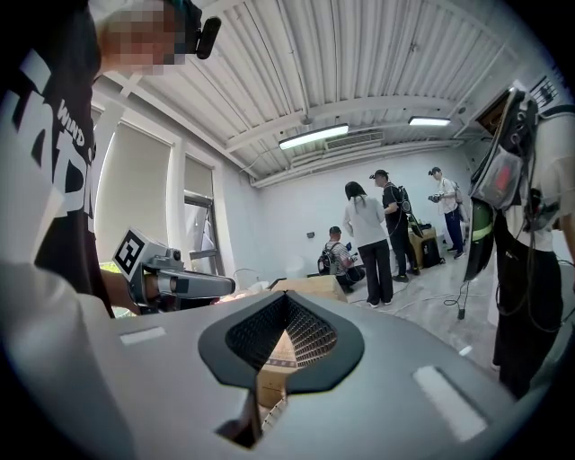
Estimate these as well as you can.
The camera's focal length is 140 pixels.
What distance is the spot at (412, 196) from the camera at? Roughly is fine. -> It's about 8 ft away.
Distance from the spot at (367, 110) to the spot at (243, 175)? Roughly is fine. -> Roughly 9 ft in a straight line.
How much further away from here is the spot at (243, 175) than the spot at (367, 110)? Roughly is fine. -> Roughly 4 ft.
